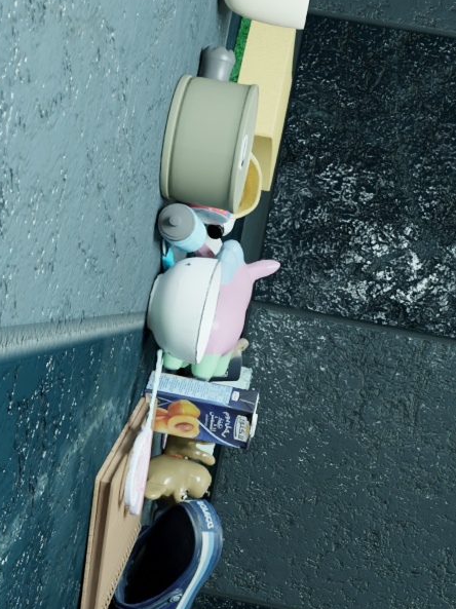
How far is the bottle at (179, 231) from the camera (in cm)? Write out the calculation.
Edges: (157, 229), (206, 229)
Real span parallel to the image plane ≈ 5.0 cm
Span in pixels = 206 - 157 = 49 px
Focal length ≈ 940 px
Depth = focal length · real span / span in pixels = 940 · 5.0 / 49 = 95.9 cm
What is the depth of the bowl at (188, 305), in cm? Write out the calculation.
Edges: (205, 257), (188, 364)
Real span parallel to the image plane ≈ 11.5 cm
Span in pixels = √((205 - 188)² + (364 - 257)²) = 108 px
Depth = focal length · real span / span in pixels = 940 · 11.5 / 108 = 100.1 cm
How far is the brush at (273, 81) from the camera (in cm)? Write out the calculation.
Edges: (279, 27), (264, 190)
Real span parallel to the image plane ≈ 24.6 cm
Span in pixels = √((279 - 264)² + (190 - 27)²) = 164 px
Depth = focal length · real span / span in pixels = 940 · 24.6 / 164 = 141.0 cm
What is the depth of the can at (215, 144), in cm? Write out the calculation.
Edges: (219, 79), (196, 204)
Real span parallel to the image plane ≈ 12.5 cm
Span in pixels = √((219 - 196)² + (204 - 79)²) = 127 px
Depth = focal length · real span / span in pixels = 940 · 12.5 / 127 = 92.5 cm
